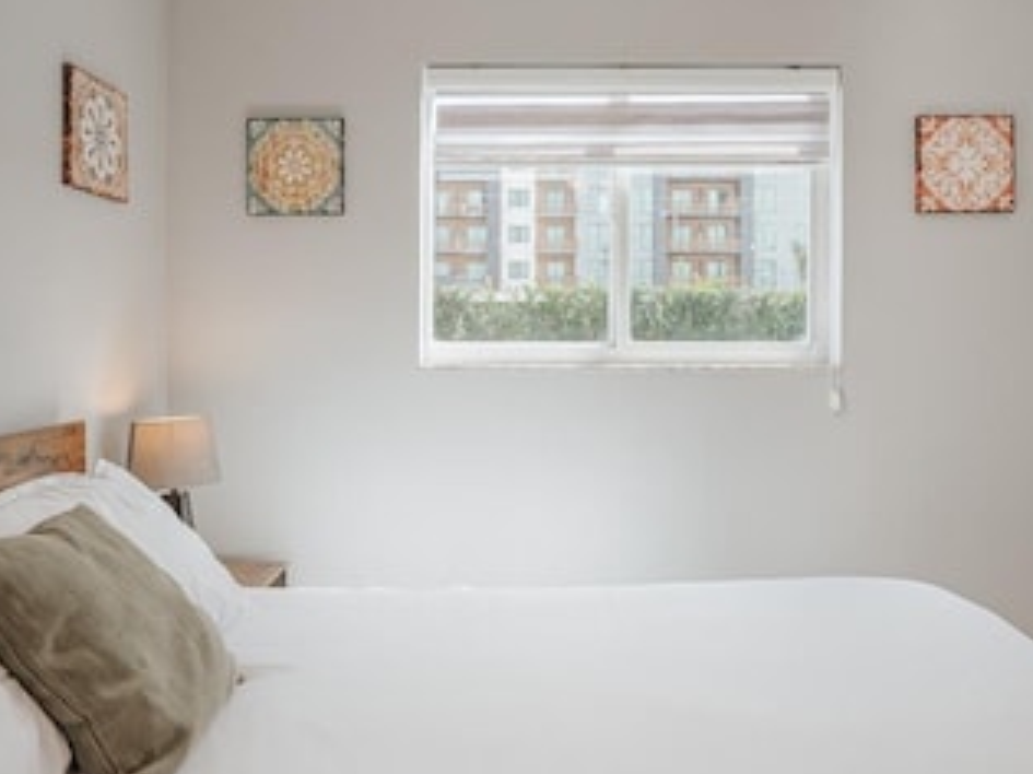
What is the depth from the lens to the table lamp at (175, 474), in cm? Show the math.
Edges: (189, 414), (189, 525)
Physical size parallel to the image plane: about 30.9 cm
Size in pixels = 525 - 414 = 111 px
Focal length: about 920 px
Depth = focal length * physical size / size in pixels = 920 * 30.9 / 111 = 256.1 cm
